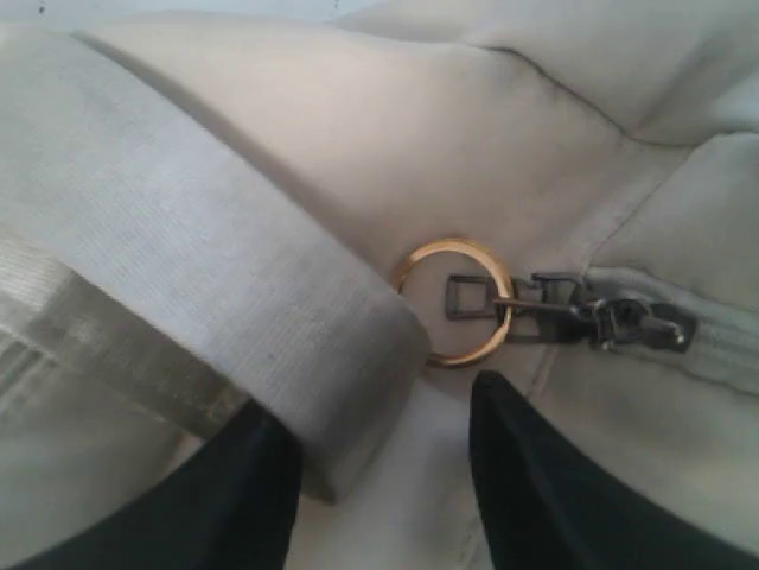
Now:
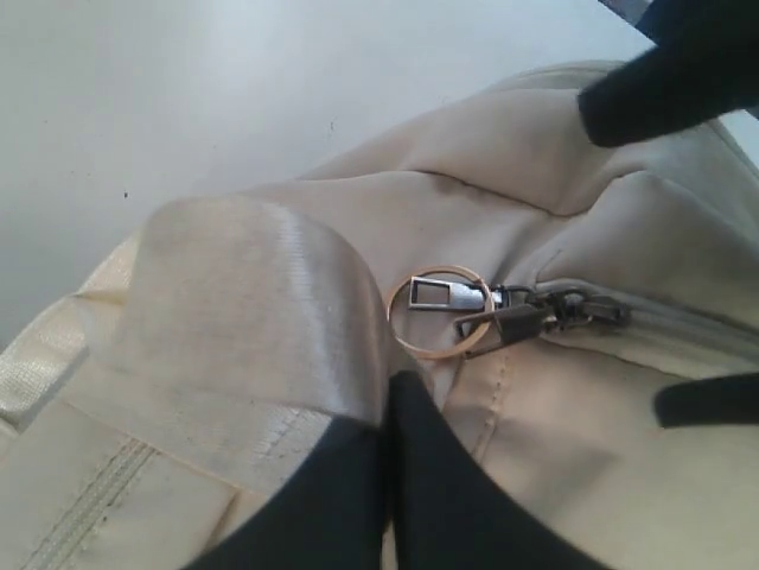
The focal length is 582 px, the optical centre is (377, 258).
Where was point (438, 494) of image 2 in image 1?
on the gripper
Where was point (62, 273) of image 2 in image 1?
out of view
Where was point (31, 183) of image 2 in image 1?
out of view
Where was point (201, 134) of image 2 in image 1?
out of view
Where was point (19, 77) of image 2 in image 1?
out of view
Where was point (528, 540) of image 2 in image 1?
on the gripper
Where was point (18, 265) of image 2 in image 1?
out of view
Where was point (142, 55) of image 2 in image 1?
out of view
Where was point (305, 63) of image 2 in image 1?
out of view
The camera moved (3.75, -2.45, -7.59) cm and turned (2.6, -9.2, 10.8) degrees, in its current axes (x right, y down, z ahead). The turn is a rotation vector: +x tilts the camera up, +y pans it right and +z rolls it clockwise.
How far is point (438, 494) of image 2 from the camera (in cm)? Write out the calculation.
In image 1: it moves with the camera, so can't triangulate
Estimated depth ≈ 7.4 cm
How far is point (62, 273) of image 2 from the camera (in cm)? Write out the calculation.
In image 1: out of view, so can't triangulate
Estimated depth ≈ 31.0 cm
